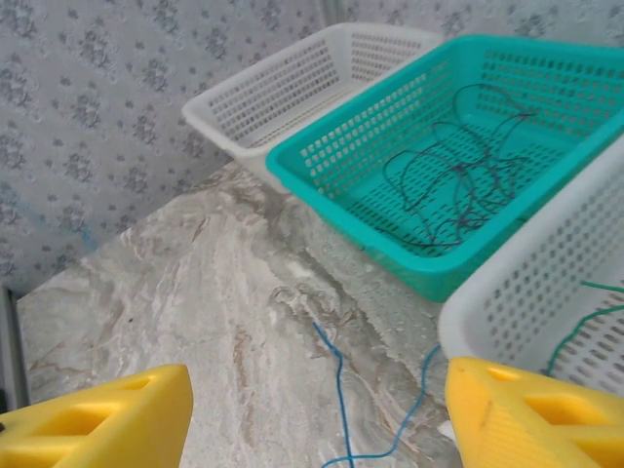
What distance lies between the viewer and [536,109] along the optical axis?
476 millimetres

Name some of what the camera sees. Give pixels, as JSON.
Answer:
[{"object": "loose blue cable", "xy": [338, 390]}]

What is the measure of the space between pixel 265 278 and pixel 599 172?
33.1 centimetres

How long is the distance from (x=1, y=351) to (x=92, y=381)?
0.570 ft

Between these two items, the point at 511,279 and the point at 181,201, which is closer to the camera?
the point at 511,279

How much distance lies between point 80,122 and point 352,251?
44.4 cm

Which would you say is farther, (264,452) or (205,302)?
(205,302)

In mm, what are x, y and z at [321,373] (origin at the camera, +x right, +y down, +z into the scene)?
(7, 126, 344)

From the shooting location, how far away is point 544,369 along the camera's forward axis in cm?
29.0

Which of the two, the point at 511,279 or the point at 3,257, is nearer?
the point at 511,279

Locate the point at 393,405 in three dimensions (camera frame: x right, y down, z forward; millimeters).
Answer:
(65, 139, 309)

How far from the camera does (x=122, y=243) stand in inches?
22.62

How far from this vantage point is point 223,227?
535mm

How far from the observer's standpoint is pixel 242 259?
1.566 feet

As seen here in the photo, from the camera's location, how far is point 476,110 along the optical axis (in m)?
0.542

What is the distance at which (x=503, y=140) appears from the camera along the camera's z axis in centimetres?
49.6

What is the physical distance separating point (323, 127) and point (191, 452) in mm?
359

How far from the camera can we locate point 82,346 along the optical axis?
44.6 cm
